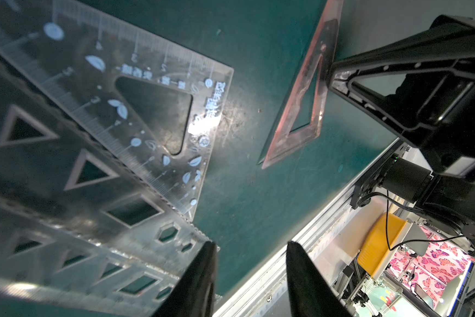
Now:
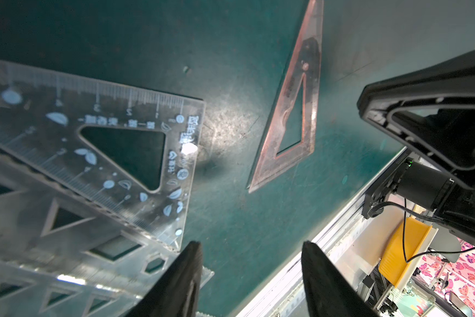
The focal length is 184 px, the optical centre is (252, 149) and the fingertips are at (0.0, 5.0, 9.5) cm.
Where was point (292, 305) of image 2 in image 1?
[282, 289]
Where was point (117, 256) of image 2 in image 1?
[134, 220]
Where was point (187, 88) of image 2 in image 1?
[218, 52]
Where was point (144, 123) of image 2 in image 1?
[176, 82]
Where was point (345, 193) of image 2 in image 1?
[339, 182]
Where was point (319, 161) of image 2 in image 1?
[322, 146]
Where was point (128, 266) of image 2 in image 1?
[143, 232]
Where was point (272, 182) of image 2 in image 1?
[281, 162]
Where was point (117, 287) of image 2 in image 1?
[131, 253]
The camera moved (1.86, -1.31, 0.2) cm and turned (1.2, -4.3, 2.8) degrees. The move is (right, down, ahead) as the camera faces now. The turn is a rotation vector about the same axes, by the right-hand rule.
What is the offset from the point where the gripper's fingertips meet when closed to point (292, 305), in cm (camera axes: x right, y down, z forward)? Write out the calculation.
In image 1: (282, 289)
Lens distortion: small
Corrected for the turn = (282, 289) rotated by (-1.2, 4.3, -2.8) degrees = (304, 296)
Disparity in x = 304 - 292 = 12 px
Pixels from centre = 304 - 252 = 52 px
Depth = (focal length × move right - pixels from centre × move ahead) / disparity = (184 × 1.86 - 52 × 0.2) / 12 = (342.24 - 10.4) / 12 = 331.84 / 12 = 27.7 cm
Right of the camera ≈ 6.0 cm
Down from the camera ≈ 22.0 cm
From the fingertips = (right, down, depth) - fingertips = (6.0, 22.0, 27.7) - (0.0, 5.0, 9.5) = (6.0, 17.0, 18.2) cm
Between the fingers? no
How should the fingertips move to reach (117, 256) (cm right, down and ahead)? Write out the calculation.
In image 1: (134, 220)
Lens distortion: small
Corrected for the turn = (134, 220) rotated by (-1.2, 4.3, -2.8) degrees = (155, 226)
Disparity in x = 155 - 117 = 38 px
Pixels from centre = 155 - 252 = -97 px
Depth = (focal length × move right - pixels from centre × move ahead) / disparity = (184 × 1.86 - (-97) × 0.2) / 38 = (342.24 - (-19.4)) / 38 = 361.64 / 38 = 9.5 cm
Right of the camera ≈ -7.0 cm
Down from the camera ≈ 5.2 cm
From the fingertips = (right, down, depth) - fingertips = (-7.0, 5.2, 9.5) - (0.0, 5.0, 9.5) = (-7.0, 0.2, 0.0) cm
Between the fingers? no
